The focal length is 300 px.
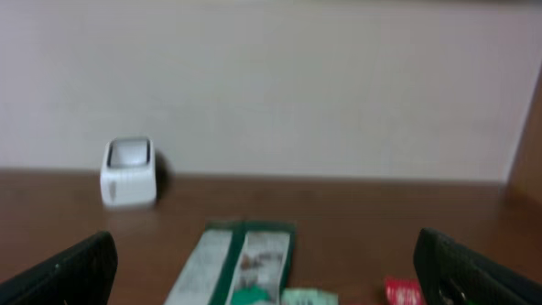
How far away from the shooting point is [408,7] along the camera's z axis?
1.780ft

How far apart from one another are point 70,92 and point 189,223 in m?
0.37

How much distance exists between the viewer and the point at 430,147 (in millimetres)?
640

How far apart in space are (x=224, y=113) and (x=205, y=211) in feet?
0.66

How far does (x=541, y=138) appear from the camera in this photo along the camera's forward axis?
1.948 ft

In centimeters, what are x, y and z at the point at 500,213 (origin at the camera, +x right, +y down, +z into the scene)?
(41.5, 11.1, 54.9)

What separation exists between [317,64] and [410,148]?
27.1 cm

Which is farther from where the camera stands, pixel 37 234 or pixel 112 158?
pixel 112 158

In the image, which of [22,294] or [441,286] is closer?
[22,294]

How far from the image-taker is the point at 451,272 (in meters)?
0.08

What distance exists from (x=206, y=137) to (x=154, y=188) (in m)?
0.16

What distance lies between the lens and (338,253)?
1.400 feet

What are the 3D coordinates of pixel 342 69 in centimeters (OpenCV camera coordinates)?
(13.8, -16.1, 57.6)

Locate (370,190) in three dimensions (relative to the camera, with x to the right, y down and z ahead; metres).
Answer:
(0.201, 0.078, 0.611)

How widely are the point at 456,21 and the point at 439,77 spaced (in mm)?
102

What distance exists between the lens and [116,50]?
55.0 cm

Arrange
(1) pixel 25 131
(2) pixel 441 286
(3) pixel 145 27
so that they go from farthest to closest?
(1) pixel 25 131 → (3) pixel 145 27 → (2) pixel 441 286

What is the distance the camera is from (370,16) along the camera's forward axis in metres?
0.55

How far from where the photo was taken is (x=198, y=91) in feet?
1.91

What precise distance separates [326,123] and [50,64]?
0.56 meters

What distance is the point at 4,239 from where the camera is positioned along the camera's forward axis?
16.42 inches

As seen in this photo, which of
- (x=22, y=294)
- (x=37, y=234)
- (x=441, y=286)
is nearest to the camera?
(x=22, y=294)

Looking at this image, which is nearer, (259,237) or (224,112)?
(259,237)
